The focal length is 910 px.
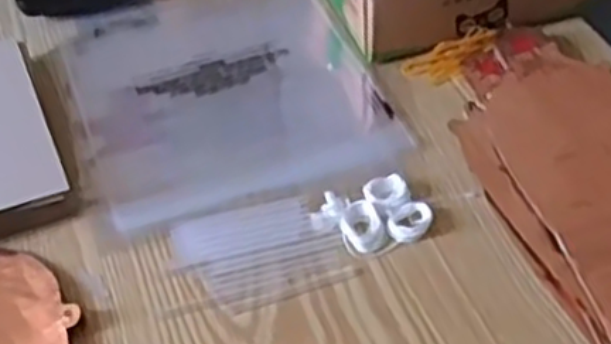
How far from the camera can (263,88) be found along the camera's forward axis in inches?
25.50

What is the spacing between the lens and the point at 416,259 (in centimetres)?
54.3

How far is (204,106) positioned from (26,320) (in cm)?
20.0

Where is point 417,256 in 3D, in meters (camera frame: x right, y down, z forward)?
(0.067, 0.050, 0.544)

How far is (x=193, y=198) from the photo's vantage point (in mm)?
577

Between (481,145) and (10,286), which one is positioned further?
(481,145)

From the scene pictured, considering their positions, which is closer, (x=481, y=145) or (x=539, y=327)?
(x=539, y=327)

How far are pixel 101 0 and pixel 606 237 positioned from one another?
423 millimetres

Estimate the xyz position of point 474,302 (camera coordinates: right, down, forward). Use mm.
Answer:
(96, 74, 522)

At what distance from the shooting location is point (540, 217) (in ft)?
1.828

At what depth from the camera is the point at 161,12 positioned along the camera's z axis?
2.380ft

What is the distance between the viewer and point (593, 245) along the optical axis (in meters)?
0.539

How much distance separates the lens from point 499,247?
547 mm

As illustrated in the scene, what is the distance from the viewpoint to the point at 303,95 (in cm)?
64.5

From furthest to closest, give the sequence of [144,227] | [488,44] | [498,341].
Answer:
[488,44], [144,227], [498,341]

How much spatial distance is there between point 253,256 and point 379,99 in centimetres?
16.0

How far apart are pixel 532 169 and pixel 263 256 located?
0.180 m

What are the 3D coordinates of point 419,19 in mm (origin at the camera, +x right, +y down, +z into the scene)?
(81, -108, 643)

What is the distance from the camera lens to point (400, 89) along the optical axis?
0.652 meters

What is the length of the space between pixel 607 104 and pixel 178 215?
0.293 metres

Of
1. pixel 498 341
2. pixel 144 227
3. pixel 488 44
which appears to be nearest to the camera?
pixel 498 341

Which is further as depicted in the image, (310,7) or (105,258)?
(310,7)

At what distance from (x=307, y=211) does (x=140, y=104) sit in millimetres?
161
